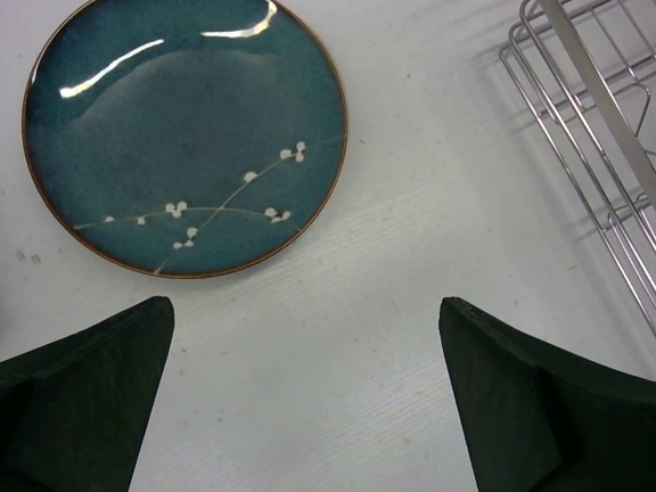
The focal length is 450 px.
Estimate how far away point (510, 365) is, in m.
0.094
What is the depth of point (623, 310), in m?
0.380
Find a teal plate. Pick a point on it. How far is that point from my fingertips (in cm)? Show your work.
Where the fingertips would meet: at (304, 306), depth ~ 14.9 cm
Teal plate: at (186, 114), depth ~ 33.4 cm
Ahead = object depth - fingertip depth = 33.4 - 14.9 = 18.5 cm
Right of the fingertips ~ -9.6 cm
Down from the fingertips ~ -12.4 cm
Distance = sqrt(ahead**2 + right**2 + down**2) = sqrt(18.5**2 + (-9.6)**2 + (-12.4)**2) = 24.3 cm
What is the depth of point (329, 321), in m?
0.348
